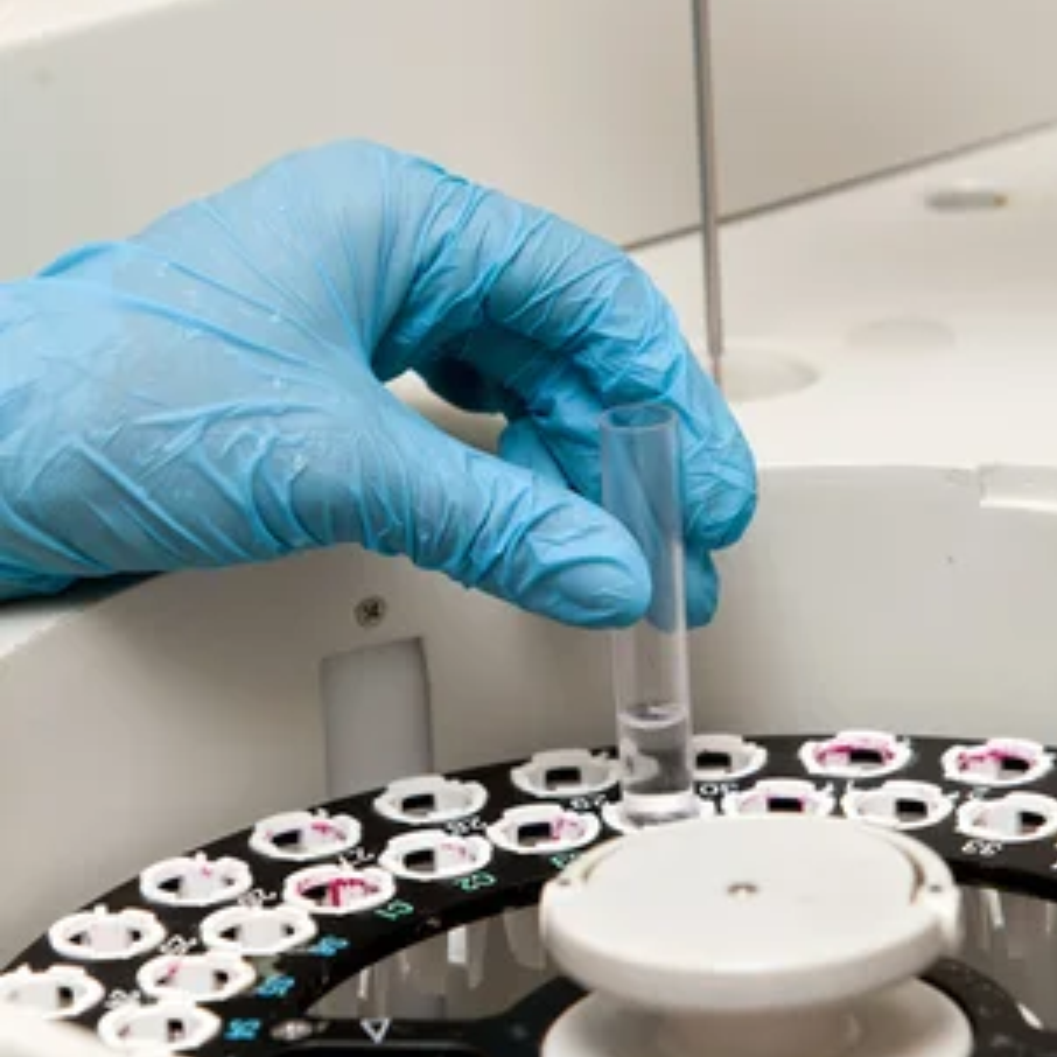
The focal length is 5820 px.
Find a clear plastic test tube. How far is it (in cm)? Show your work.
Position in the image: (659, 624)
Edges: (642, 404), (659, 824)
Span in pixels = sqrt((659 - 642)**2 + (824 - 404)**2) = 420 px
Real span ~ 7.5 cm
Distance from the camera = focal length * real span / span in pixels = 5820 * 7.5 / 420 = 103.9 cm
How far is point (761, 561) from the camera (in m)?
1.106
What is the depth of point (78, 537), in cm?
102.1
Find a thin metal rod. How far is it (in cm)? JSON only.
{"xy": [701, 103], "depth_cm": 113.3}
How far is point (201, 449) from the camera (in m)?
1.010
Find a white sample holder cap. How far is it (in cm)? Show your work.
Position in the image: (754, 971)
Edges: (572, 978), (946, 950)
Span in pixels = sqrt((946 - 572)**2 + (978 - 950)**2) = 375 px
Real span ~ 6.0 cm
Distance from the camera = focal length * real span / span in pixels = 5820 * 6.0 / 375 = 93.1 cm
